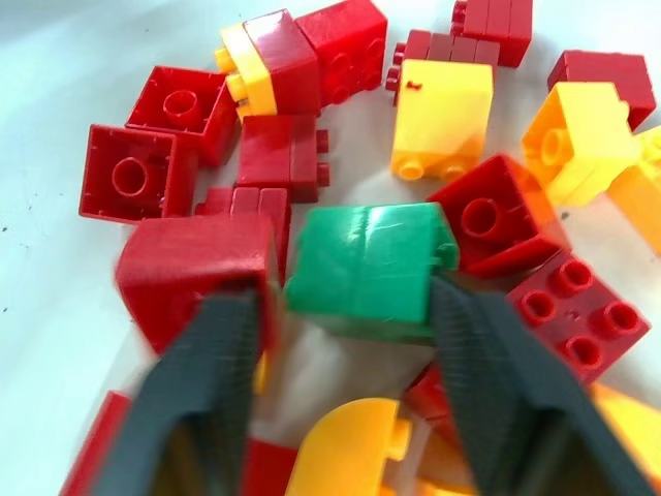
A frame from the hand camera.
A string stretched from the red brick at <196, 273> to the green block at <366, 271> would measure 40 mm.
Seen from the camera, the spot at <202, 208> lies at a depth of 140 mm.
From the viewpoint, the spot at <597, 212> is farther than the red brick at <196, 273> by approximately 52 mm.
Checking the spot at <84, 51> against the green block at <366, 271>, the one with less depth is the green block at <366, 271>.
